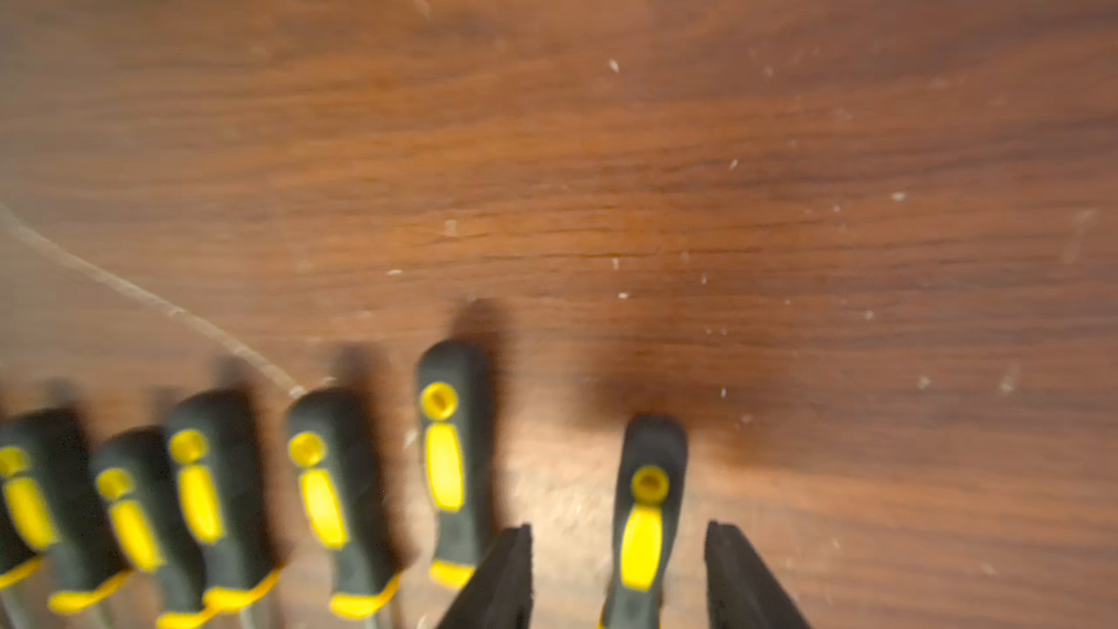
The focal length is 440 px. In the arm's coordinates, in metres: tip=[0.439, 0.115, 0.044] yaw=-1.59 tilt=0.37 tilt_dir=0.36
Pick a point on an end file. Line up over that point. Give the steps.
End file: at (640, 547)
Going straight down, the gripper lands at: (623, 531)
Error right in the picture ≈ 0.005 m
Error up in the picture ≈ -0.004 m
Picture right, in the arm's axes = (cos(yaw), sin(yaw)) = (cos(-1.59), sin(-1.59)) = (-0.019, -1.000)
Picture up, in the arm's axes = (-sin(yaw), cos(yaw)) = (1.000, -0.019)
Move = error right · picture right + error up · picture up = 0.005 · (-0.019, -1.000) + (-0.004) · (1.000, -0.019) = (-0.004, -0.005) m
Goal = tip + move = (0.439, 0.115) + (-0.004, -0.005) = (0.435, 0.110) m
Length of the move = √((-0.004)² + (-0.005)²) = 0.006 m
Lined up already (within 0.02 m)? 0.006 < 0.02, so yes
